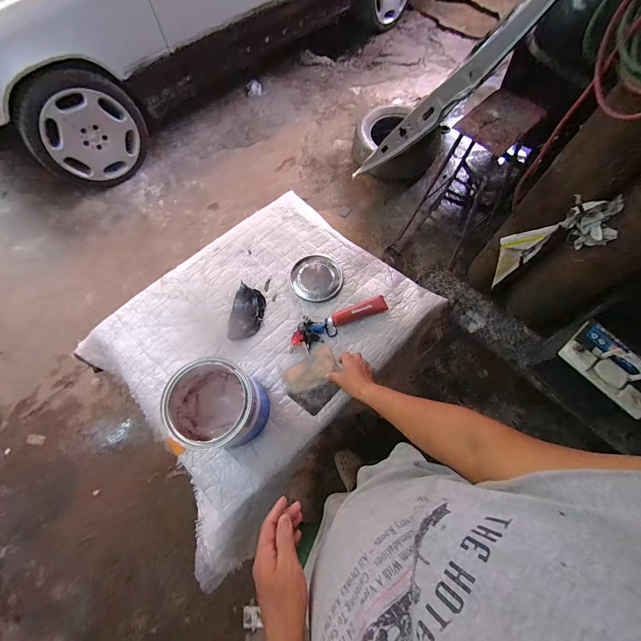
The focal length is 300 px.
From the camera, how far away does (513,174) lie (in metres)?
1.37

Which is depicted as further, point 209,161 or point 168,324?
point 209,161

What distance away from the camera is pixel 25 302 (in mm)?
1691

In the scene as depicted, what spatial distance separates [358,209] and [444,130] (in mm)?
779

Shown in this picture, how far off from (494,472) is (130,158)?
8.156 feet

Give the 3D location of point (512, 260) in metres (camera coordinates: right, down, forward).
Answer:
(0.738, -0.231, 1.173)

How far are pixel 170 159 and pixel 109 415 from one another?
5.804 ft

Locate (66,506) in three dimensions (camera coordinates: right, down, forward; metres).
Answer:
(-1.133, 0.828, 1.355)

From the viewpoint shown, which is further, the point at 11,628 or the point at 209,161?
the point at 209,161

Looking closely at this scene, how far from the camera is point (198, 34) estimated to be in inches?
76.77

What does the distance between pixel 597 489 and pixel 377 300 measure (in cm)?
65.5

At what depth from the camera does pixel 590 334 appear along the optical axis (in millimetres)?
952

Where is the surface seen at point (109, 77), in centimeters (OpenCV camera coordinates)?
(-120.2, -138.5, 173.6)

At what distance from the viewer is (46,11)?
1447 millimetres

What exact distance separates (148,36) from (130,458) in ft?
7.63

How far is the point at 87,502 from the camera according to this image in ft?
4.45

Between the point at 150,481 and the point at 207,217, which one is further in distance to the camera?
the point at 207,217

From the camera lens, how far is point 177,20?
181.8 centimetres

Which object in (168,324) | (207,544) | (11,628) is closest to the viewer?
(207,544)

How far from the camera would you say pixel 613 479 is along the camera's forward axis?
0.21 metres

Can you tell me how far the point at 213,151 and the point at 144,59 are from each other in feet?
1.90

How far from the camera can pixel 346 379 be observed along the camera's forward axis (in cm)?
67.5

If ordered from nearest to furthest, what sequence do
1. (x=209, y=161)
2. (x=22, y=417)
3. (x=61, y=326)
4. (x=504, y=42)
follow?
(x=504, y=42)
(x=22, y=417)
(x=61, y=326)
(x=209, y=161)
